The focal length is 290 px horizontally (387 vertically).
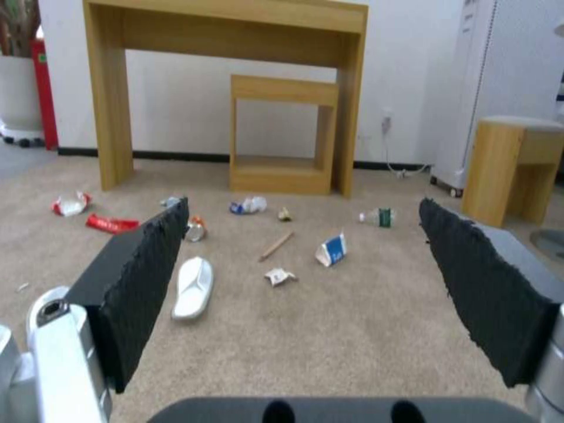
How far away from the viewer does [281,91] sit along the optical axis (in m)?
1.509

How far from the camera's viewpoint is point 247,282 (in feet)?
2.954

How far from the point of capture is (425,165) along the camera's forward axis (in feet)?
7.718

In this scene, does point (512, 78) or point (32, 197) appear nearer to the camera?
point (32, 197)

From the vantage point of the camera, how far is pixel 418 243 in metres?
1.224

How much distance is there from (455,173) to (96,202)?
2074 mm

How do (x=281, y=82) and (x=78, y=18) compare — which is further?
(x=78, y=18)

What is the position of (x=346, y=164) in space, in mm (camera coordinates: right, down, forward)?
(359, -197, 1609)

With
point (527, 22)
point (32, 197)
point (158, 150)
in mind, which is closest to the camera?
point (32, 197)

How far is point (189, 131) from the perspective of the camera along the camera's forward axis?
2060 millimetres

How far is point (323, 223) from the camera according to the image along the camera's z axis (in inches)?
52.13

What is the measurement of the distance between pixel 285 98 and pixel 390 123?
3.647 ft

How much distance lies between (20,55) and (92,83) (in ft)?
4.315

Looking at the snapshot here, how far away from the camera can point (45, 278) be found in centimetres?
84.2

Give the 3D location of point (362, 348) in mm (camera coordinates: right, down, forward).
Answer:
(199, 260, 711)

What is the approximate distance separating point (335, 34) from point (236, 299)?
56.31 inches

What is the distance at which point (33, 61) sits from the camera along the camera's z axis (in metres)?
1.994

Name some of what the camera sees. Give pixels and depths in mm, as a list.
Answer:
- blue-white carton [332, 250]: 1034 mm
